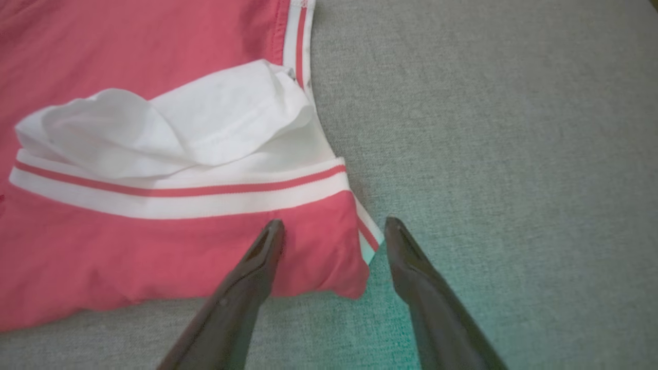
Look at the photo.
Taking depth into account, what's the distance between the surface at (x=48, y=183) and the surface at (x=231, y=231)?
(1) 4.3 centimetres
(2) 9.2 centimetres
(2) 9.2 centimetres
Depth reading at the surface at (x=369, y=99)?
(1) 6.5 centimetres
(2) 29.5 centimetres
(3) 13.8 centimetres
(3) 13.8 centimetres
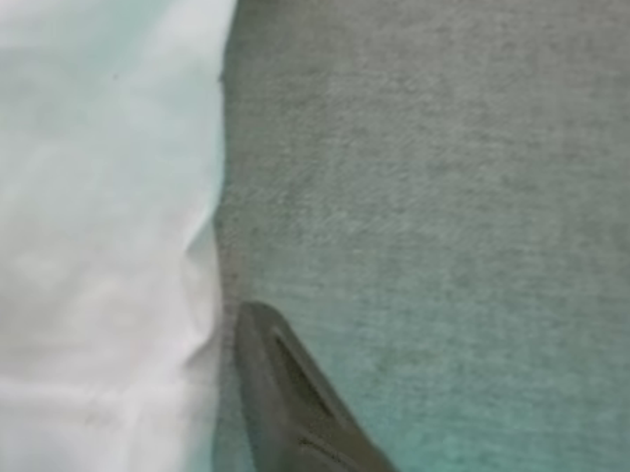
Taking depth into account, what's the distance between the surface at (x=208, y=67) and the surface at (x=572, y=193)?
(1) 6.2 centimetres
(2) 12.4 centimetres
(1) 6.2 centimetres
Depth reading at the surface at (x=294, y=436)?
(1) 2.8 centimetres
(2) 1.6 centimetres
(3) 8.4 centimetres
(4) 4.8 centimetres
(3) 8.4 centimetres
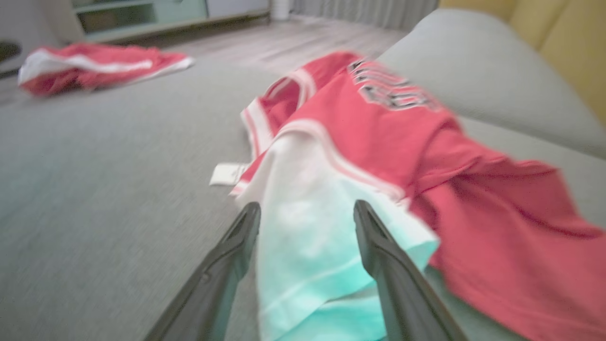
Taking depth into account, what's the distance between the surface at (x=553, y=110) and the surface at (x=349, y=202)?
(1) 172.1 centimetres
(2) 59.2 centimetres
(3) 100.9 centimetres
(4) 293.4 centimetres
(2) 59.2 centimetres
Depth reading at the surface at (x=264, y=43)?
(1) 103.3 centimetres
(2) 208.4 centimetres
(3) 420.3 centimetres
(2) 208.4 centimetres
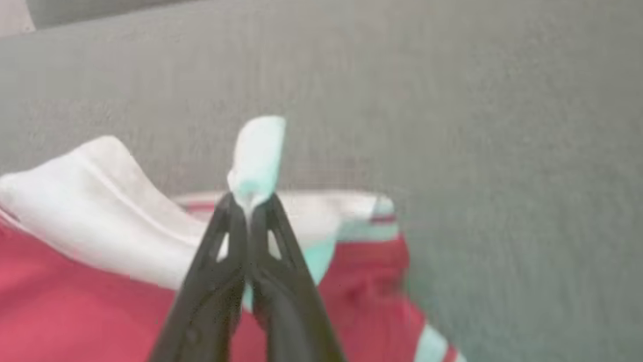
Taking depth into account, what's the distance between the surface at (x=225, y=87) and the surface at (x=509, y=54)?
(1) 23.7 centimetres
(2) 14.9 centimetres
(3) 9.4 centimetres
(4) 5.9 centimetres
(2) 14.9 centimetres
Depth reading at the surface at (x=487, y=177)?
(1) 20.2 centimetres
(2) 58.4 centimetres
(3) 34.3 centimetres
(1) 20.2 centimetres
